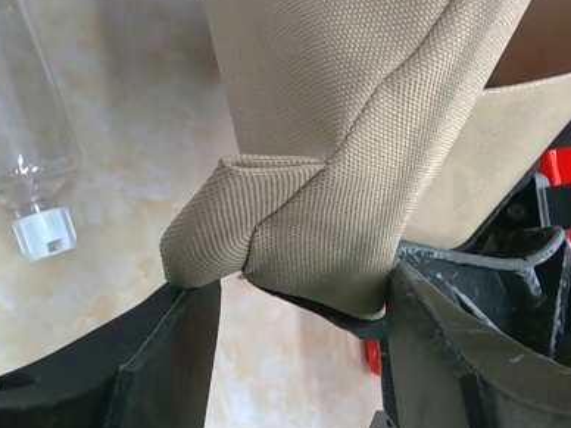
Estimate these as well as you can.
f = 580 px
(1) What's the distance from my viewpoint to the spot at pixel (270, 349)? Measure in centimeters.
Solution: I'd say 51.2 centimeters.
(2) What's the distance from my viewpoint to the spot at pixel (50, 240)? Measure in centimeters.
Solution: I'd say 33.5 centimeters.
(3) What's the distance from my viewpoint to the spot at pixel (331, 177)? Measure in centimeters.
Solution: I'd say 12.6 centimeters.
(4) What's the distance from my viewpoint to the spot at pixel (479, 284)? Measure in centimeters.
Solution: I'd say 20.0 centimeters.
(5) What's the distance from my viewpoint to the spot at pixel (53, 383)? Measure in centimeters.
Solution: I'd say 7.3 centimeters.
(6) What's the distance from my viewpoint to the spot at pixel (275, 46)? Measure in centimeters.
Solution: I'd say 13.5 centimeters.
